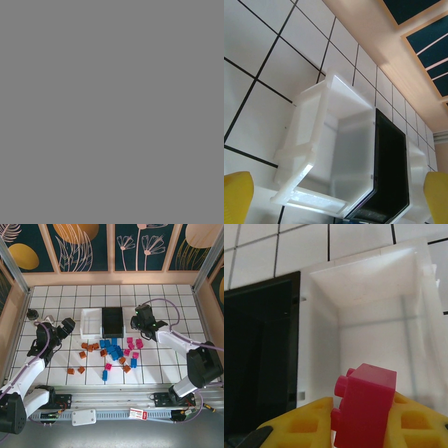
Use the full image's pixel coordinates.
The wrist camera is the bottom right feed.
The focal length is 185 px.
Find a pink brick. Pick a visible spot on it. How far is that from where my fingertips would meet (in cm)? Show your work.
Where the fingertips would meet: pixel (356, 406), depth ≈ 9.3 cm
Pink brick: pixel (366, 406), depth ≈ 7.1 cm
Ahead = object depth - fingertip depth = 7.1 - 9.3 = -2.2 cm
Right of the fingertips ≈ 0.4 cm
Down from the fingertips ≈ -0.8 cm
Straight-line distance = √(ahead² + right² + down²) = √((-2.2)² + 0.4² + (-0.8)²) = 2.4 cm
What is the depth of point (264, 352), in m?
0.27
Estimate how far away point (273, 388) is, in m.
0.25
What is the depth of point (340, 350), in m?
0.23
